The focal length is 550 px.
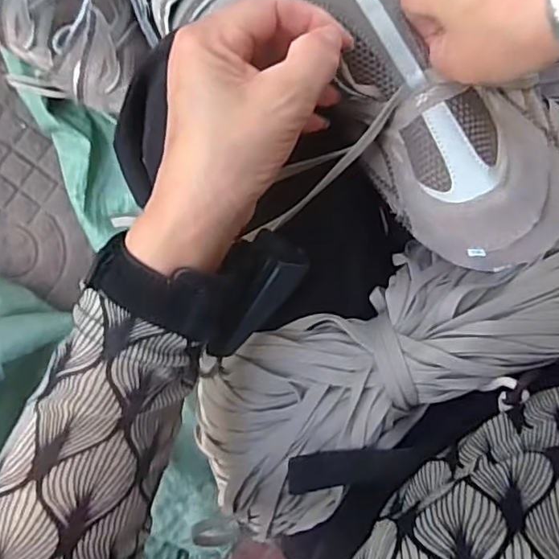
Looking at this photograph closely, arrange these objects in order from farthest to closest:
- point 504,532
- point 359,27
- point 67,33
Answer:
point 67,33
point 359,27
point 504,532

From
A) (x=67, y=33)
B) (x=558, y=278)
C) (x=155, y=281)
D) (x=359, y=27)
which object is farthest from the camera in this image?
(x=67, y=33)

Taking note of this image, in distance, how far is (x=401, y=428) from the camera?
0.330 meters

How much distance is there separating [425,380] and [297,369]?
0.243 ft

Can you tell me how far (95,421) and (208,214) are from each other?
103 mm

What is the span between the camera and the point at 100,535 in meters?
0.274

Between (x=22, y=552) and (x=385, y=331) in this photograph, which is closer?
(x=22, y=552)

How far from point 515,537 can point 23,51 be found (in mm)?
732

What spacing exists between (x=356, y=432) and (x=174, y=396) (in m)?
0.102

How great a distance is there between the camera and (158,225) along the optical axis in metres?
0.240

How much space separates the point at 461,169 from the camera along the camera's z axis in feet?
0.928

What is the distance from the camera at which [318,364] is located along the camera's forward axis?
0.326 metres

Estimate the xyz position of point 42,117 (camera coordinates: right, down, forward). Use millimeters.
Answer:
(-335, -236, 799)

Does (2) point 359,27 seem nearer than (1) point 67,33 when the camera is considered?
Yes

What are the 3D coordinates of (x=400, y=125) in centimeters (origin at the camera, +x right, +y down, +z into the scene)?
(7.1, -9.1, 30.5)

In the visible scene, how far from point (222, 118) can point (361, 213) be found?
14.8 centimetres

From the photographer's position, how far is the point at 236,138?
0.230 metres

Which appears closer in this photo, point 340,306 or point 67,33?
point 340,306

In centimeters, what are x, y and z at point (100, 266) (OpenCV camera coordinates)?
(-7.7, -0.8, 25.3)

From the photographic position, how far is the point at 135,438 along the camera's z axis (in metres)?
0.270

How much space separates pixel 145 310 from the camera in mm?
247

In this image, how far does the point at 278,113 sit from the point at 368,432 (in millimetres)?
183

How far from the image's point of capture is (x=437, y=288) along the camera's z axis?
1.078 ft
